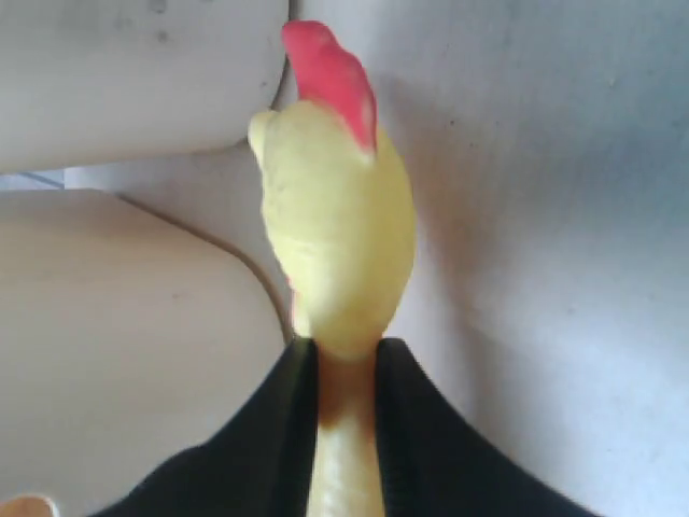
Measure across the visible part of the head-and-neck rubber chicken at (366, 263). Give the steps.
Actual size ≈ 2.6 cm
Endpoints: (287, 276), (413, 256)
Size in the image = √((413 - 287)² + (276 - 256)²) = 128 px
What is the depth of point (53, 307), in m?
0.16
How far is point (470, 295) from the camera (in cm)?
14.1
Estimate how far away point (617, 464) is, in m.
0.12
